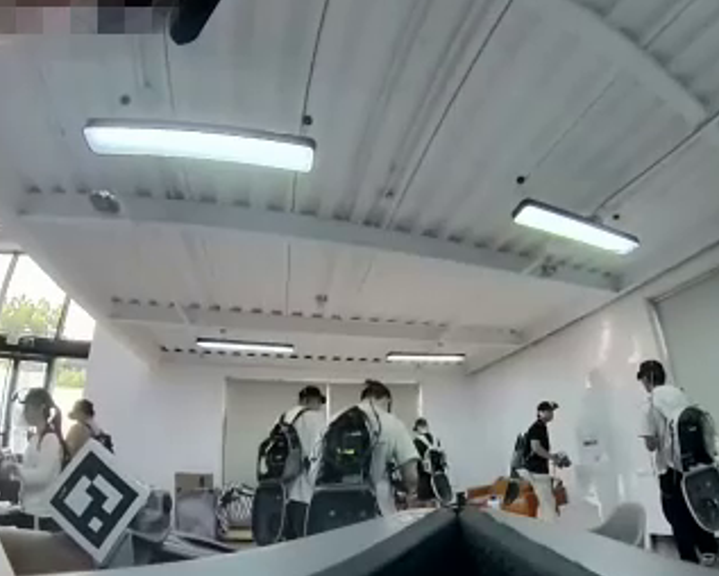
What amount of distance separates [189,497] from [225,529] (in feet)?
2.268

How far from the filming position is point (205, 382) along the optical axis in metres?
5.553

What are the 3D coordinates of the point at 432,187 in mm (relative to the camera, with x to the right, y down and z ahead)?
(481, -711, 2345)

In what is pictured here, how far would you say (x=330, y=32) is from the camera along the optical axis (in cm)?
148.5

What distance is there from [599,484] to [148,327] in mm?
6253

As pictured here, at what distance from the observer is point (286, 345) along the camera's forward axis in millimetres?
4467

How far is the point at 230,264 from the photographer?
3.345m

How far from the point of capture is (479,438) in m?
4.971

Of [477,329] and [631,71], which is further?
[477,329]

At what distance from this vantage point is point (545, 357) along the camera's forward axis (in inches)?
171.16

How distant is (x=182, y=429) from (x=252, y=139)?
5.103m

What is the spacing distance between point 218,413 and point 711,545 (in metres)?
6.362

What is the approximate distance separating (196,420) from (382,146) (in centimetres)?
514.6

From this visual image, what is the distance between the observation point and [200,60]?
161.2cm

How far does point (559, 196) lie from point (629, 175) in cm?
54.5

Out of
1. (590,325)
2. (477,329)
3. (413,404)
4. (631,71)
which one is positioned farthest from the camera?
(413,404)

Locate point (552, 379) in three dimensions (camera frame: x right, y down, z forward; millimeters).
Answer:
(2646, 1251, 4116)

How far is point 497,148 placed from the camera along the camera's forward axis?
197.3 centimetres

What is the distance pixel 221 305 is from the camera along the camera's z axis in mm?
4165

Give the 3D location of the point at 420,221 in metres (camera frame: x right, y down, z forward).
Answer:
(0.466, -0.533, 2.681)

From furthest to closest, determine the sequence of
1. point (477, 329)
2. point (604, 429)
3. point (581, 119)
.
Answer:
point (477, 329)
point (604, 429)
point (581, 119)

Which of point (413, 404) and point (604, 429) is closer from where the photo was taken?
point (604, 429)

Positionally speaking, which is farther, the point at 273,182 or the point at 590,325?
the point at 590,325
